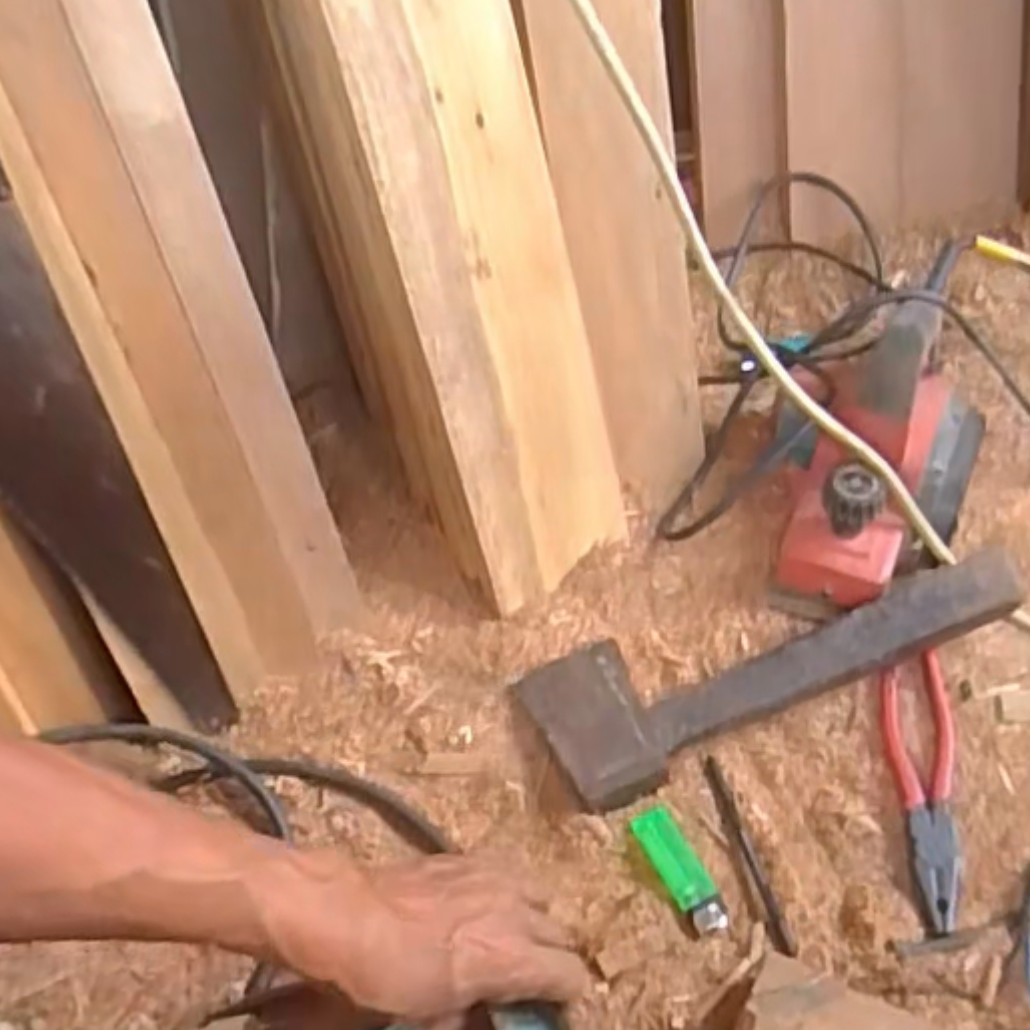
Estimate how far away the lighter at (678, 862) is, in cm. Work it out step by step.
Edges: (640, 810), (718, 934)
Real span ≈ 8.8 cm
Apparent span = √((718 - 640)² + (934 - 810)²) = 146 px
Focal length ≈ 1140 px
Distance = focal length · real span / apparent span = 1140 · 8.8 / 146 = 68.7 cm
